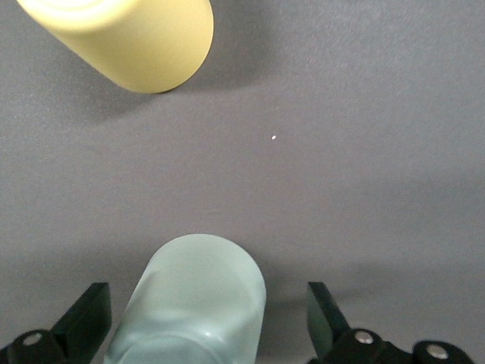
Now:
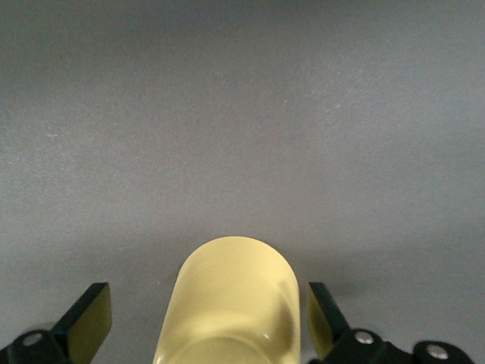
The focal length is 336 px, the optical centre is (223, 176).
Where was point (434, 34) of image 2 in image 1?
out of view
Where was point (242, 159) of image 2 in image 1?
out of view
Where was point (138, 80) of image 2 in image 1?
out of view
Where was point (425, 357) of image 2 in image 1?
on the gripper
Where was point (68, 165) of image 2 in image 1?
out of view
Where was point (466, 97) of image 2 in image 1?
out of view
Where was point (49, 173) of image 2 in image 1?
out of view
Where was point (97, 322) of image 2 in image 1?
on the gripper
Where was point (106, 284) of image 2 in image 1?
on the gripper
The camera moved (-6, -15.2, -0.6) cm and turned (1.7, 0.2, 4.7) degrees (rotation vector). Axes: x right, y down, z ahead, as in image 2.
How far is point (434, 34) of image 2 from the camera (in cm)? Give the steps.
Match in image 1: out of view, so can't triangulate
Depth by eye ~ 19.2 cm
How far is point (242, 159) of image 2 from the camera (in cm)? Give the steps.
Match in image 1: out of view, so can't triangulate
Depth by eye ~ 20.0 cm
